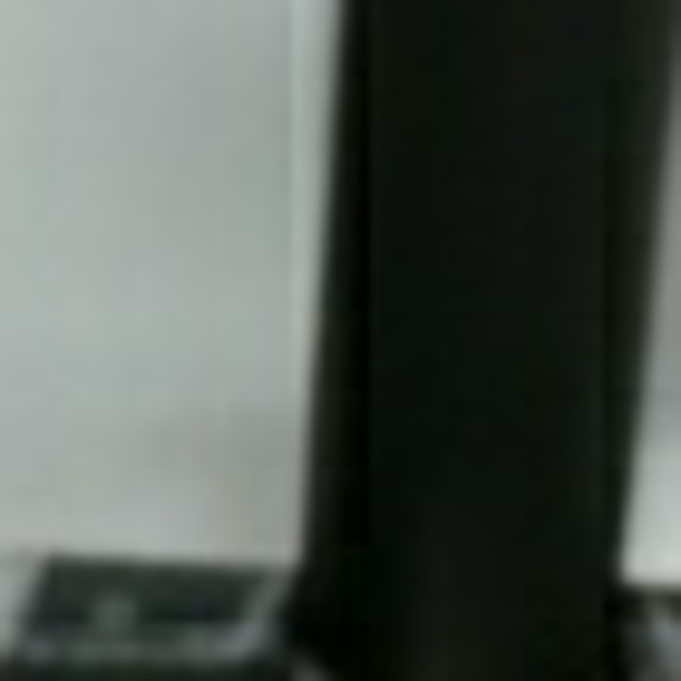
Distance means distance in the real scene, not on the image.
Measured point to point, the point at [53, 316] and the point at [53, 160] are 9 mm apart.
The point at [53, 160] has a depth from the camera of 84 mm.
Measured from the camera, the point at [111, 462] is 90 mm away.
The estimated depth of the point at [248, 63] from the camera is 82 mm.
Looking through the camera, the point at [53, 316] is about 88 mm away.
